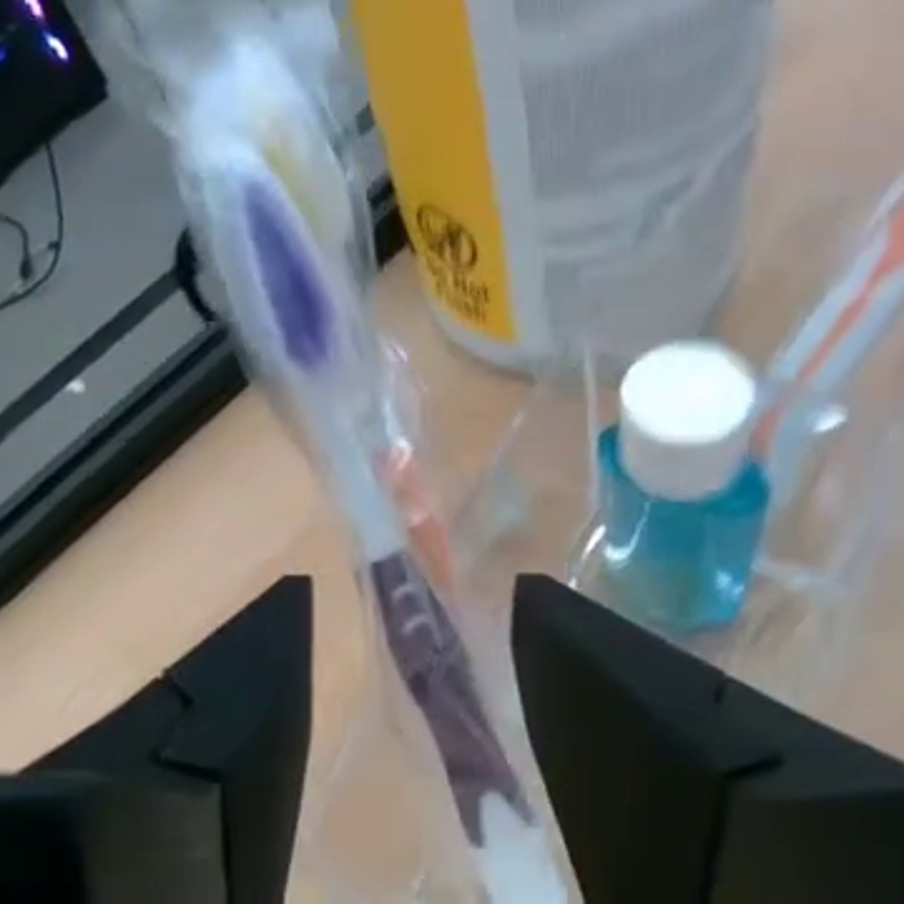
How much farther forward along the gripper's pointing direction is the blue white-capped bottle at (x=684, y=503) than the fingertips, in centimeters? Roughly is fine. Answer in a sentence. Ignoring sideways offset, the blue white-capped bottle at (x=684, y=503) is ahead of the fingertips along the gripper's axis by 5cm.
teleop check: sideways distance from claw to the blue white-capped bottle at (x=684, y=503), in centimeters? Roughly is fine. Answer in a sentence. Taken left-right from the claw, the blue white-capped bottle at (x=684, y=503) is located 6cm right.
